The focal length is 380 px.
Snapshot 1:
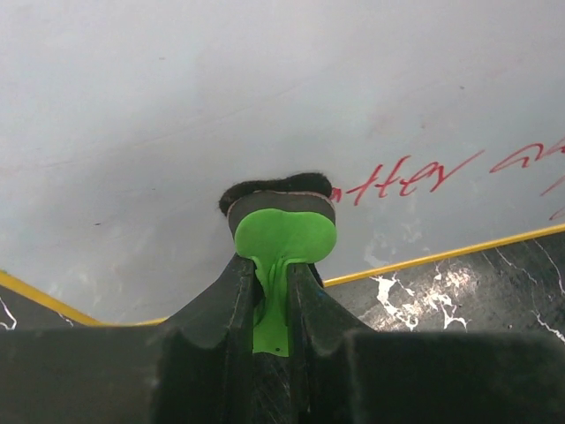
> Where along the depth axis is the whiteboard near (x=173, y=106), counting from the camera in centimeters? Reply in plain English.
It's roughly 9.2 cm from the lens.
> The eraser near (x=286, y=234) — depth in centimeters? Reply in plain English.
Approximately 12.2 cm.
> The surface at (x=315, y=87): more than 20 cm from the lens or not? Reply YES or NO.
NO
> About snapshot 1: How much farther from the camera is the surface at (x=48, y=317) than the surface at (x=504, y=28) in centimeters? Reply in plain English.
It's 12.3 cm farther away.
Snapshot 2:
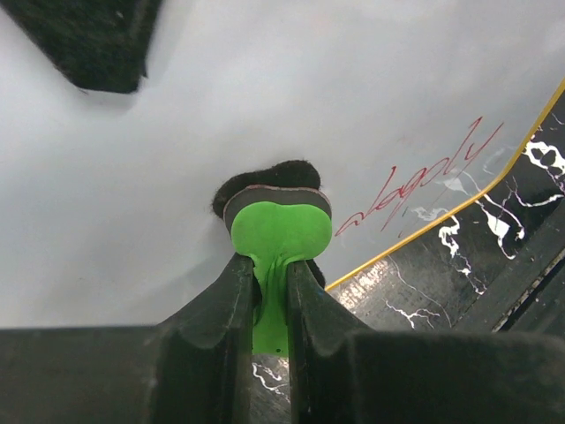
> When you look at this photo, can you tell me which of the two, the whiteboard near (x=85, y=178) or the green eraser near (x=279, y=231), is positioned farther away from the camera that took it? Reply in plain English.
The green eraser is more distant.
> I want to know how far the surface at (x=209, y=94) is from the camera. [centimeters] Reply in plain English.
That's 10.3 cm.
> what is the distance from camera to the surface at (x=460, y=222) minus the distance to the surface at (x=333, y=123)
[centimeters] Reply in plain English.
16.4 cm.
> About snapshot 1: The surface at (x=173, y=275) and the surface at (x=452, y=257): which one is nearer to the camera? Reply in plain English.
Pretty sure it's the surface at (x=173, y=275).
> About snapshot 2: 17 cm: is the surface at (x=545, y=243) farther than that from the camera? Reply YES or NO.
YES
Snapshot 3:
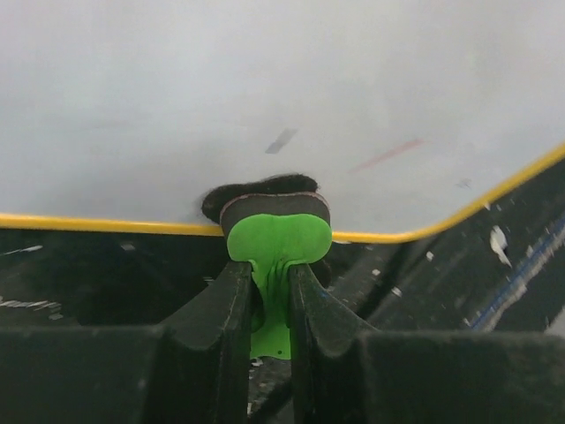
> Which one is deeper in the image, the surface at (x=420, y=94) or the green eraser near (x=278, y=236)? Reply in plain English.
The green eraser near (x=278, y=236) is the more distant one.
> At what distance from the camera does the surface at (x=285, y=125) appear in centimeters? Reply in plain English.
Estimated at 10.3 cm.
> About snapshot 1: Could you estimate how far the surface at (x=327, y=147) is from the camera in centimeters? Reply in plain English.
Estimated at 11.7 cm.
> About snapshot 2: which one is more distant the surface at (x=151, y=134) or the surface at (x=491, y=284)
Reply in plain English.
the surface at (x=491, y=284)
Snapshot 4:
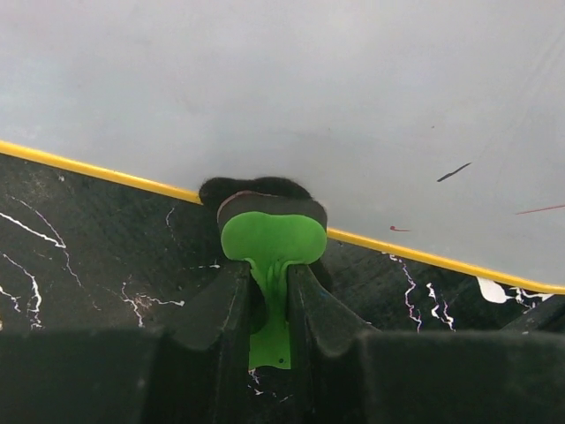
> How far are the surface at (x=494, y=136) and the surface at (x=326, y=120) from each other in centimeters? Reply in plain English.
Somewhere around 6.8 cm.
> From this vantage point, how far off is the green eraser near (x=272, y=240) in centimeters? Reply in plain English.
Maybe 12.4 cm.
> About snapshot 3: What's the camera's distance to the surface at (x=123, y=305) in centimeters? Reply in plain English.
Roughly 14.3 cm from the viewpoint.
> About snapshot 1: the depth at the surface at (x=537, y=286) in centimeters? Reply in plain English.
It's roughly 21.4 cm from the lens.
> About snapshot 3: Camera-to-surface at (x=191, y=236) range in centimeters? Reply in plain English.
The camera is 14.7 cm from the surface at (x=191, y=236).
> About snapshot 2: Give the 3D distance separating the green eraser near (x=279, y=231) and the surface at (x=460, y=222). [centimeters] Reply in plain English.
Roughly 22.4 cm in a straight line.
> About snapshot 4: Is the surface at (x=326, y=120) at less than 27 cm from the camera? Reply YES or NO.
YES
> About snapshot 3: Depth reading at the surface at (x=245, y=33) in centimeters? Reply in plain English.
Approximately 7.9 cm.
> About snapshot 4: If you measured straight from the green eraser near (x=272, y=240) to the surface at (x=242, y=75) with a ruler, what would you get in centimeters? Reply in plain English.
Around 6.1 cm, point to point.
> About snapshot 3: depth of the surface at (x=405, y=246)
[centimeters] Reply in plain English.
Depth: 19.8 cm.
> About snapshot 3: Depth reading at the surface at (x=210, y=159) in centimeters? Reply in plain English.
It's roughly 10.9 cm from the lens.
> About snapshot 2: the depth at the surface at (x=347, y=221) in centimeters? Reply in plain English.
19.8 cm from the camera.
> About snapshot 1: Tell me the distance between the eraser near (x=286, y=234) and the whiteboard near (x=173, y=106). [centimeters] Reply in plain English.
The distance is about 5.2 cm.
